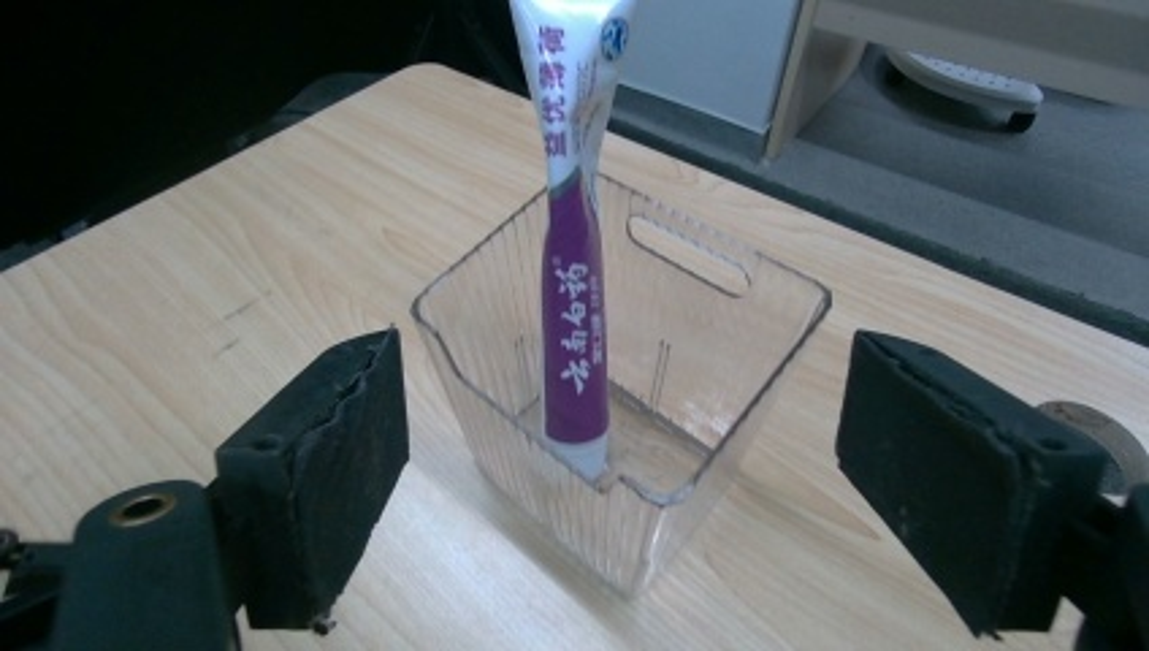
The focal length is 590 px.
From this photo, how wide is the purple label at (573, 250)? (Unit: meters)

0.022

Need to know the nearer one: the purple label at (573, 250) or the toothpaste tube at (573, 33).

toothpaste tube

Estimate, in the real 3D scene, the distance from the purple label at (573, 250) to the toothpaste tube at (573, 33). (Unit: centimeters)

6.8

